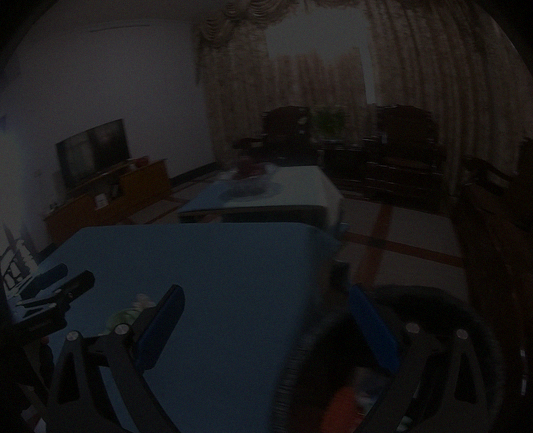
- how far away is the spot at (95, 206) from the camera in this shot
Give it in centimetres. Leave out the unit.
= 202.3
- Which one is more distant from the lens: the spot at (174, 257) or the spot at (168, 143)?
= spot at (168, 143)
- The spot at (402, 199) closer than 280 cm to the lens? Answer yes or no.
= yes
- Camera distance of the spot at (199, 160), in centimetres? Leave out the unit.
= 371.7
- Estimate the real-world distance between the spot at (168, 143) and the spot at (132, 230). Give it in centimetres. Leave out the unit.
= 305.8
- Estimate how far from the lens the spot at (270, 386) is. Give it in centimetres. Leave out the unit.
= 19.9
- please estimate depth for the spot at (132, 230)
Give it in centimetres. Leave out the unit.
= 67.7
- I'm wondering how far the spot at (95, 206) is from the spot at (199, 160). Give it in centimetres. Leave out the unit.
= 221.9
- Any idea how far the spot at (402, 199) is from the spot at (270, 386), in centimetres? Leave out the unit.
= 206.4
